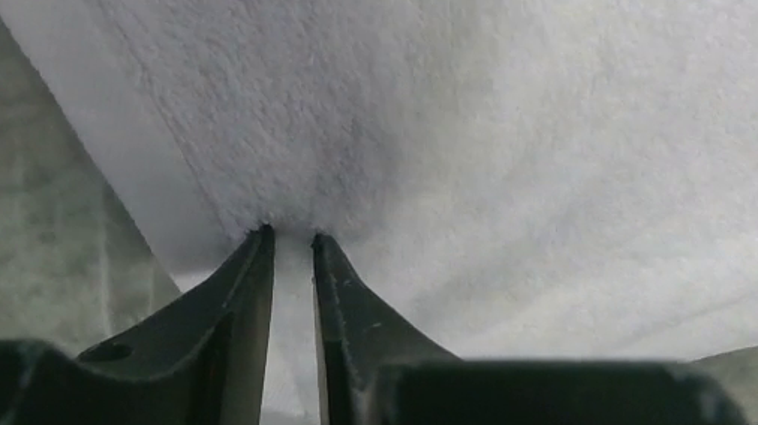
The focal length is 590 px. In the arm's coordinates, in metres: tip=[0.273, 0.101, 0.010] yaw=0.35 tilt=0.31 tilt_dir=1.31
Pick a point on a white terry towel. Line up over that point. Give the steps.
White terry towel: pixel (478, 45)
Where the gripper would land: (290, 235)
Error right in the image ≈ 0.043 m
Error up in the image ≈ 0.050 m
Image right, in the arm's axes = (cos(yaw), sin(yaw)) = (cos(0.35), sin(0.35)) = (0.939, 0.343)
Image up, in the arm's axes = (-sin(yaw), cos(yaw)) = (-0.343, 0.939)
Move = error right × image right + error up × image up = 0.043 × (0.939, 0.343) + 0.050 × (-0.343, 0.939) = (0.023, 0.062) m
Target = tip + move = (0.273, 0.101) + (0.023, 0.062) = (0.296, 0.163) m
Length of the move = √(0.023² + 0.062²) = 0.066 m
Lined up before moving (within 0.02 m)? 0.066 ≥ 0.02, so no
